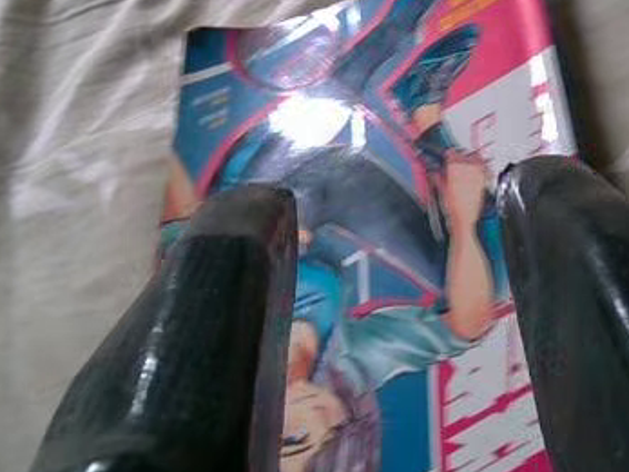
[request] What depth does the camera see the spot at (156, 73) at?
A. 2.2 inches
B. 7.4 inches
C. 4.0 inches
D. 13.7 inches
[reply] D
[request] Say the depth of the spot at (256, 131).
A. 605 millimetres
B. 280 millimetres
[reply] B
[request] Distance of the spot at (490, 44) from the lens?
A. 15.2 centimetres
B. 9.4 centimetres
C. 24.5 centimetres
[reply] C
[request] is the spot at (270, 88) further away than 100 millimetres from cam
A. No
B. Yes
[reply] B
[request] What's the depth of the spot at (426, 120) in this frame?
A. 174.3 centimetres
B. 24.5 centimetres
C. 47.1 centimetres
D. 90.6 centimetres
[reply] B
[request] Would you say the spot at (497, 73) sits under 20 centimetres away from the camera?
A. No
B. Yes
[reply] A
